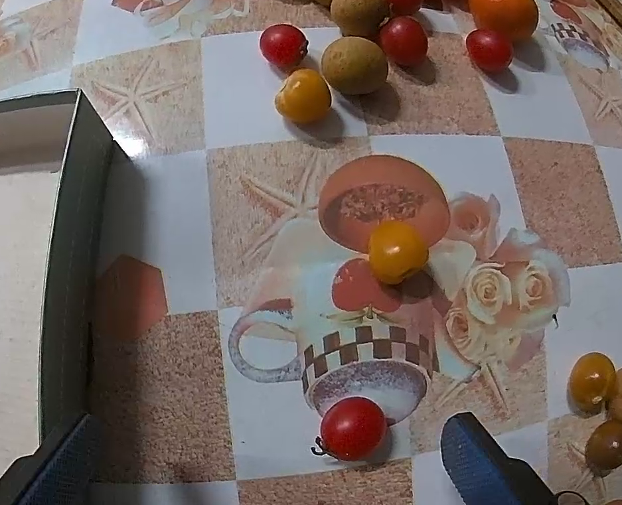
[request] Estimate the true distance between pixel (x=8, y=416) and pixel (x=274, y=290). Round it. Tell me briefly.
[reply] Approximately 5 inches.
[request] Estimate the true distance between pixel (x=42, y=77) and pixel (x=183, y=166). Round it. Tell me briefly.
[reply] Approximately 4 inches.
[request] Estimate the true distance between pixel (x=413, y=178) and pixel (x=2, y=136). Round it. Tell me briefly.
[reply] Approximately 7 inches.
[request] How much distance separates the camera from pixel (x=2, y=136)? Round it. Tell me briefly.
[reply] Roughly 5 inches.
[request] I'd like the distance from the camera to pixel (x=8, y=416). Round it. Tell me briefly.
[reply] Estimated at 5 inches.
